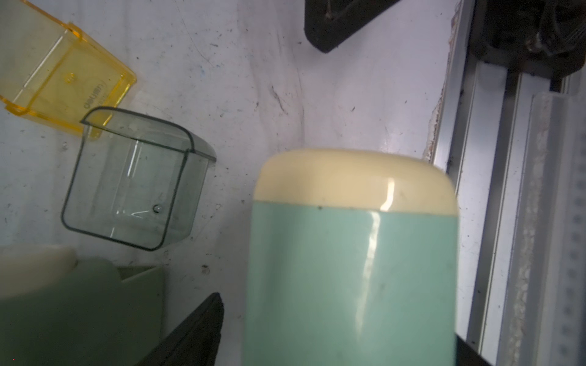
Q: I need to center on the yellow tray at (63, 73). Shift left or right?
A: Left.
Q: Does the end effector have to travel left to line up with the grey tray at (133, 187)? True or false?
A: True.
Q: The yellow tray at (63, 73) relative to the end effector axis, up/down, as seen from the wrist camera? Answer in metres.
A: Up: 0.088 m.
Q: The grey tray at (133, 187) — depth? Answer in metres.
A: About 0.120 m.
Q: which way in the cam pic up or down so the jaws face the grey tray at (133, 187)
A: Up.
